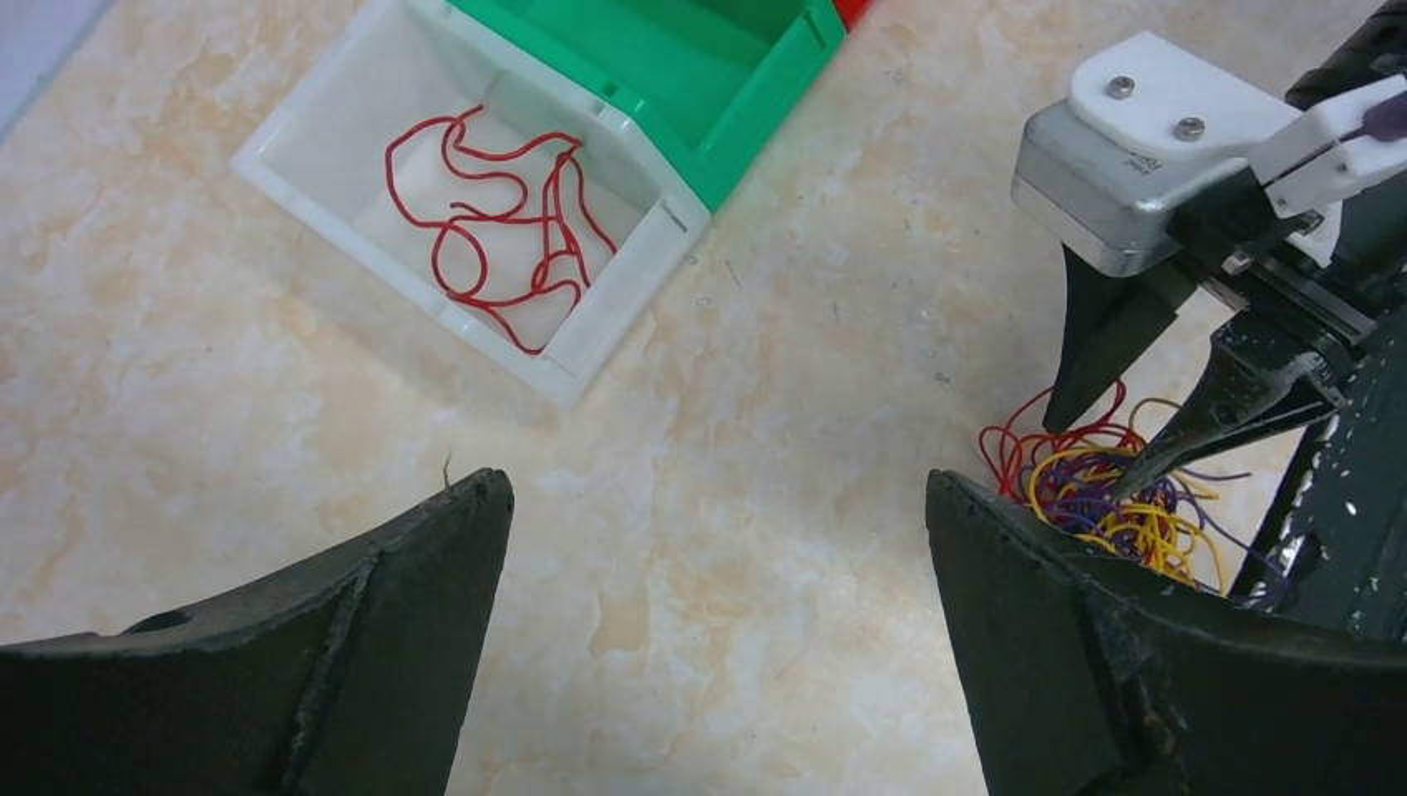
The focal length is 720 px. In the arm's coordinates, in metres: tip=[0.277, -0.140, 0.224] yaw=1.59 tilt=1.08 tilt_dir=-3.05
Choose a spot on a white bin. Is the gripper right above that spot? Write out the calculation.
White bin: pixel (417, 65)
Going straight down, the gripper lands at: (769, 526)
Error right in the picture ≈ -0.172 m
Error up in the picture ≈ 0.228 m
Picture right, in the arm's axes = (cos(yaw), sin(yaw)) = (cos(1.59), sin(1.59)) = (-0.019, 1.000)
Picture up, in the arm's axes = (-sin(yaw), cos(yaw)) = (-1.000, -0.019)
Move = error right * picture right + error up * picture up = -0.172 * (-0.019, 1.000) + 0.228 * (-1.000, -0.019) = (-0.225, -0.176) m
Target = tip + move = (0.277, -0.140) + (-0.225, -0.176) = (0.052, -0.316) m
Length of the move = sqrt((-0.225)^2 + (-0.176)^2) = 0.286 m
Lined up (within 0.02 m)? 0.286 >= 0.02, so no
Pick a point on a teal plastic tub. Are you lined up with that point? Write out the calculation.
Teal plastic tub: pixel (705, 65)
Going straight down, the gripper lands at: (769, 526)
Error right in the picture ≈ -0.031 m
Error up in the picture ≈ 0.253 m
Picture right, in the arm's axes = (cos(yaw), sin(yaw)) = (cos(1.59), sin(1.59)) = (-0.019, 1.000)
Picture up, in the arm's axes = (-sin(yaw), cos(yaw)) = (-1.000, -0.019)
Move = error right * picture right + error up * picture up = -0.031 * (-0.019, 1.000) + 0.253 * (-1.000, -0.019) = (-0.252, -0.036) m
Target = tip + move = (0.277, -0.140) + (-0.252, -0.036) = (0.025, -0.176) m
Length of the move = sqrt((-0.252)^2 + (-0.036)^2) = 0.255 m
Lined up (within 0.02 m)? 0.255 >= 0.02, so no
